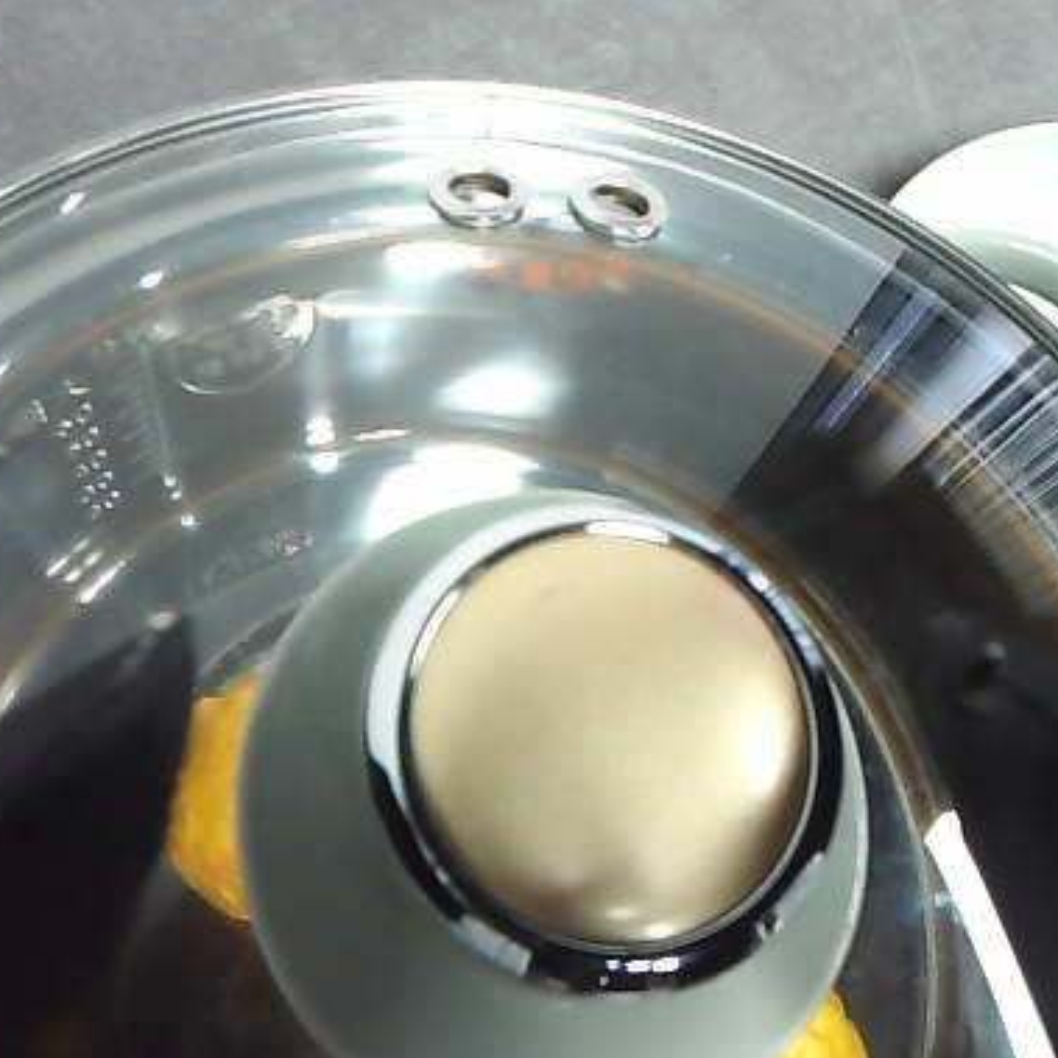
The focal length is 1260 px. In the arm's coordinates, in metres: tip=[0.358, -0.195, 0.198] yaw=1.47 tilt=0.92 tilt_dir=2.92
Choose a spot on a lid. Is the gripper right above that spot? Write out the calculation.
Lid: pixel (249, 339)
Spot straight below the gripper: (558, 653)
Error right in the image ≈ -0.044 m
Error up in the image ≈ 0.073 m
Image right, in the arm's axes = (cos(yaw), sin(yaw)) = (cos(1.47), sin(1.47)) = (0.101, 0.995)
Image up, in the arm's axes = (-sin(yaw), cos(yaw)) = (-0.995, 0.101)
Move = error right × image right + error up × image up = -0.044 × (0.101, 0.995) + 0.073 × (-0.995, 0.101) = (-0.077, -0.036) m
Target = tip + move = (0.358, -0.195) + (-0.077, -0.036) = (0.281, -0.231) m
Distance to move = √((-0.077)² + (-0.036)²) = 0.085 m
Lined up (within 0.02 m)? 0.085 ≥ 0.02, so no
